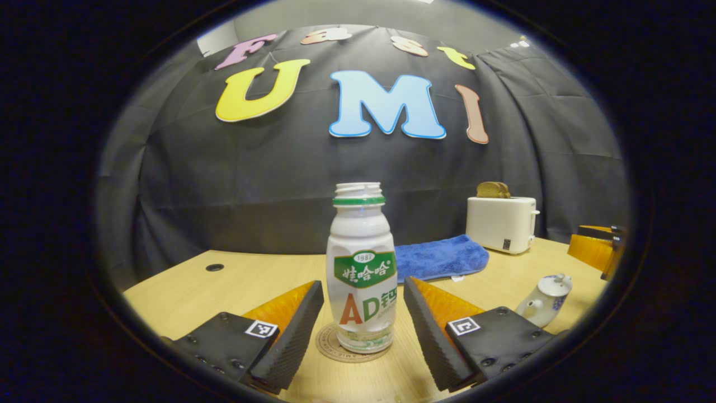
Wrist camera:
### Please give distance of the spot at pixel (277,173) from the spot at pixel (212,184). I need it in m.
About 0.253 metres apart.

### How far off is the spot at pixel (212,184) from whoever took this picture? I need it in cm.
43.1 centimetres from the camera.

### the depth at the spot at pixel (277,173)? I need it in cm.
That's 44.4 centimetres.

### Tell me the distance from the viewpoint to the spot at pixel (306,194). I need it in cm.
Roughly 46.2 centimetres.

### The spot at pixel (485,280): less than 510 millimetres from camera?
yes

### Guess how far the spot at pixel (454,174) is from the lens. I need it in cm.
Roughly 49.3 centimetres.

